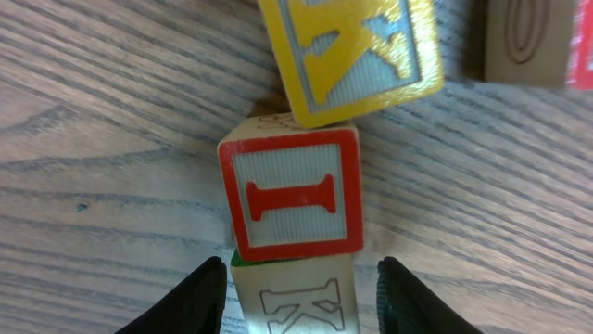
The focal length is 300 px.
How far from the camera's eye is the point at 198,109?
92 mm

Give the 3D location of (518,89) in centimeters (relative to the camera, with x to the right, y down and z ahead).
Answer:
(6.4, -2.3, 8.6)

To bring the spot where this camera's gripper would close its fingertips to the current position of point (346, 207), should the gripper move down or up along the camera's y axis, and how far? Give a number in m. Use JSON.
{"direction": "up", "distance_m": 0.025}

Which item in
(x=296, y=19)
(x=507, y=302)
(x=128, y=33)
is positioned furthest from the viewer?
(x=507, y=302)

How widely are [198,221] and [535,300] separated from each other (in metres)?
0.12

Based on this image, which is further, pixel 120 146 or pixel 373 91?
pixel 120 146

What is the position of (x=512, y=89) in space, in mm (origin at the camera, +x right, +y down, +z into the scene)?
(62, -23, 86)

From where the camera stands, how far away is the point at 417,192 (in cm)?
9.7

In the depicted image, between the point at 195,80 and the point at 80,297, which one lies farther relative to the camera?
the point at 80,297

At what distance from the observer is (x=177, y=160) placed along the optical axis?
9.7 centimetres

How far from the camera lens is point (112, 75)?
0.09 meters

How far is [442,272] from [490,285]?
1.9 cm

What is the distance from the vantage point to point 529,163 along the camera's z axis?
3.66 inches

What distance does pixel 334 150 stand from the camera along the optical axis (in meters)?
0.06

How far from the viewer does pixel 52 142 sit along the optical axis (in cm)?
9.7

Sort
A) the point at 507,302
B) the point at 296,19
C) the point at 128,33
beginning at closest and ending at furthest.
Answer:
the point at 296,19, the point at 128,33, the point at 507,302

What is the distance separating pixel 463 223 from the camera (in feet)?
0.33

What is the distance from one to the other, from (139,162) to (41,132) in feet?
0.11

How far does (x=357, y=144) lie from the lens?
62 millimetres

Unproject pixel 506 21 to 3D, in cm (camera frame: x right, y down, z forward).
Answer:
(5.0, -3.5, 7.2)

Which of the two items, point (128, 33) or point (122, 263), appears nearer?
point (128, 33)

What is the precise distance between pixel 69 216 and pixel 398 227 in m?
0.12

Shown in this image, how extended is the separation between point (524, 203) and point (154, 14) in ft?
0.42

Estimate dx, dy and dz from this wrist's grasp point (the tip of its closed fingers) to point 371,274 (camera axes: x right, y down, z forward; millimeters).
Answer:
(27, 4, 12)

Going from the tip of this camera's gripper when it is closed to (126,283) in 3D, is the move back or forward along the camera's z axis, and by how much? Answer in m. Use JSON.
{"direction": "forward", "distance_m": 0.018}

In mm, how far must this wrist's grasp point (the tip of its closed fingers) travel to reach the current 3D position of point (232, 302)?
35

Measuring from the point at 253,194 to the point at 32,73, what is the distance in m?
0.08
